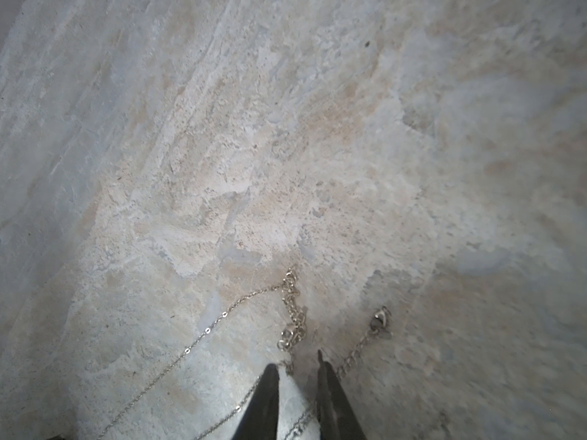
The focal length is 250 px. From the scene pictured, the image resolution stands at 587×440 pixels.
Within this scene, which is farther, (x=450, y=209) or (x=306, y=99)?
(x=306, y=99)

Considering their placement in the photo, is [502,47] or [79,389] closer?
[502,47]

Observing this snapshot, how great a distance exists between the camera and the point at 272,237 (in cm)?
11.6

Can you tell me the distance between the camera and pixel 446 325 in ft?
0.28

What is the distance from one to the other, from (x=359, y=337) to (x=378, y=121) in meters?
0.08

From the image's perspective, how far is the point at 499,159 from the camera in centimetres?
9.0

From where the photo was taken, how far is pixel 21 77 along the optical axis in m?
0.23

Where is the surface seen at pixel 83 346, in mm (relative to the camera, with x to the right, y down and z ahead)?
(-129, 73, 149)

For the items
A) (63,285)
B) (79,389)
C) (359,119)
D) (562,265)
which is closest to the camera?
(562,265)

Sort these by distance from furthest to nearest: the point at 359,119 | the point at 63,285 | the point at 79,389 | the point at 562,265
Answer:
the point at 63,285
the point at 79,389
the point at 359,119
the point at 562,265

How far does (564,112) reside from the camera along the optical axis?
8.6 centimetres

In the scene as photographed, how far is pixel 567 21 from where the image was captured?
0.296ft

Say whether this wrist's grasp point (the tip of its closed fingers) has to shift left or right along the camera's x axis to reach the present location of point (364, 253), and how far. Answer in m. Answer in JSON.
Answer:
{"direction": "right", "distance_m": 0.028}

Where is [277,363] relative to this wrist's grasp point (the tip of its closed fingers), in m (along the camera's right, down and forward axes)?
(-0.008, 0.003, 0.012)

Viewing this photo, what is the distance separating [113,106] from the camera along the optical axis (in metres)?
0.18

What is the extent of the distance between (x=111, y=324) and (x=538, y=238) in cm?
20.5

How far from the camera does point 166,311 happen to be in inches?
5.17

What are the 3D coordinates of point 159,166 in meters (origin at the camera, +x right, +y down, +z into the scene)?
(-0.081, -0.030, 0.151)

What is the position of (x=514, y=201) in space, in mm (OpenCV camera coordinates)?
(77, -6, 86)

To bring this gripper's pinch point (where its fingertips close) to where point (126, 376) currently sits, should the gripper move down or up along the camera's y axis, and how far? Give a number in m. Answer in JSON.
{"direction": "down", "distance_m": 0.025}

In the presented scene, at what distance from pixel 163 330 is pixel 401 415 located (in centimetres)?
11.8

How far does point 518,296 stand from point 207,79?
17.4 centimetres

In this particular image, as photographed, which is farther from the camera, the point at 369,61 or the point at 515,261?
the point at 369,61

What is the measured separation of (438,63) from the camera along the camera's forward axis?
0.10 meters

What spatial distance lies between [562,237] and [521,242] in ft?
0.04

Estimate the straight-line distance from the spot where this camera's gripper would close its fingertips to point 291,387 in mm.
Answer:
13

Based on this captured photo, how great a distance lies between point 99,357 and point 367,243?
0.17 m
